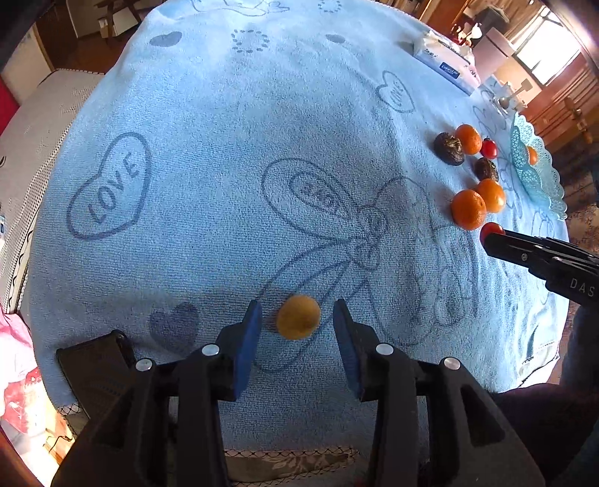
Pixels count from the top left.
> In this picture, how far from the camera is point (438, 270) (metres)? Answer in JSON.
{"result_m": 0.170}
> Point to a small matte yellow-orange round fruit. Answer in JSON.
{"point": [298, 316]}
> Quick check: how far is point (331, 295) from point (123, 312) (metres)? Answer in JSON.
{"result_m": 0.139}
